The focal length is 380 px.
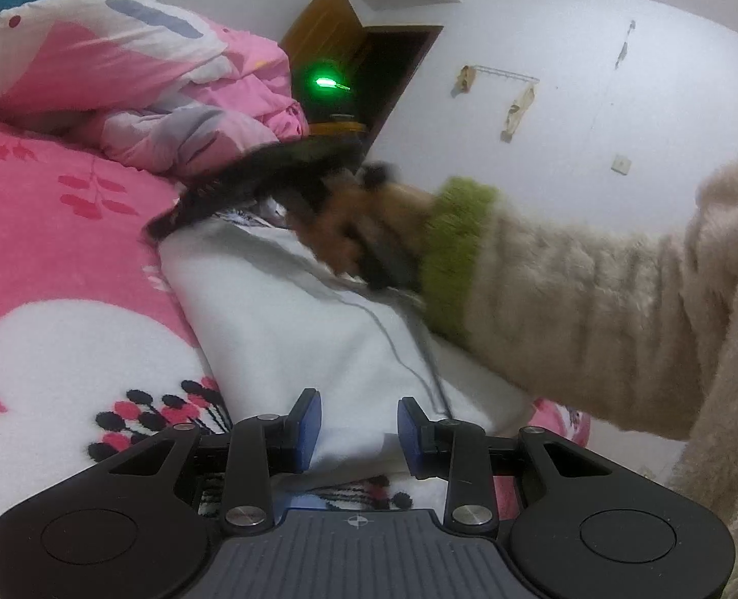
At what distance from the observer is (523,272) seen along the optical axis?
8.59 inches

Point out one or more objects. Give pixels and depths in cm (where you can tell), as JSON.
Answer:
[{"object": "fuzzy cream sleeve", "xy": [588, 312], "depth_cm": 20.0}, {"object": "white wall", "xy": [588, 108], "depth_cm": 138.8}, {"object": "white garment", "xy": [307, 327], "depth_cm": 19.6}, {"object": "green light", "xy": [326, 82]}, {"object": "wooden cabinet", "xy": [348, 46], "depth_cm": 237.1}, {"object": "pink flowered bedspread", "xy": [41, 245], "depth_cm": 16.6}]

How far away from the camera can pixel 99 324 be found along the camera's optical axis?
0.141 metres

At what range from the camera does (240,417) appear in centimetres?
13.6

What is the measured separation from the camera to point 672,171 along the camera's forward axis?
112.9cm

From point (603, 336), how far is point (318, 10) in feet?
8.544

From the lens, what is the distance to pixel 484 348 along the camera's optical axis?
24.3 cm

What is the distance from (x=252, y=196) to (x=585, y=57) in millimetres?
2015

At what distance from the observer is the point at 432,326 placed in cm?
26.3

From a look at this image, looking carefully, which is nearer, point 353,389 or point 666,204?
point 353,389

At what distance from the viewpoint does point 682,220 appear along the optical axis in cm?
109.8

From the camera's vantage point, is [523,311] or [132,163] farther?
[132,163]

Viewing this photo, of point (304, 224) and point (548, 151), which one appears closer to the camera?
point (304, 224)

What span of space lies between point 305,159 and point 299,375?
0.131m

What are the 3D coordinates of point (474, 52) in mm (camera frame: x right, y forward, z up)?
(614, 1821, 1431)

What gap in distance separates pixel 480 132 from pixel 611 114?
2.206 ft

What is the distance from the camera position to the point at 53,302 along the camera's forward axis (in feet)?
0.432

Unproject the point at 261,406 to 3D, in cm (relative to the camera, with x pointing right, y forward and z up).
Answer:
(-4.0, 13.5, -4.0)
